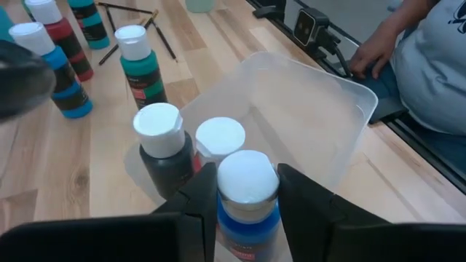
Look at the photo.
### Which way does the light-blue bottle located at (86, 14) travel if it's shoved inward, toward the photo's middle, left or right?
right

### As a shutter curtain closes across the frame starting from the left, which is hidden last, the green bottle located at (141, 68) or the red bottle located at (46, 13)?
the green bottle

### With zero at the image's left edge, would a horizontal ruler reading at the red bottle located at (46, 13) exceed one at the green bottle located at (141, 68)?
no

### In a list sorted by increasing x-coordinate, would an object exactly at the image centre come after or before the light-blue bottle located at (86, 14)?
after

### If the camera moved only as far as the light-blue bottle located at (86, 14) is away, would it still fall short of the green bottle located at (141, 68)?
no

